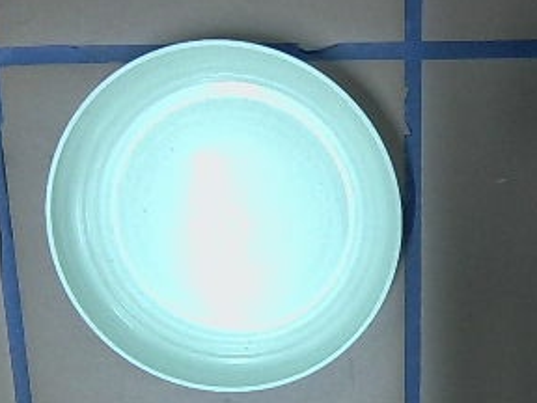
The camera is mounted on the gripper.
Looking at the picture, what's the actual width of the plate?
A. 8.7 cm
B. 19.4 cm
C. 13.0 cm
B
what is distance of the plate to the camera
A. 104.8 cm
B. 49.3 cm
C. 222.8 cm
B
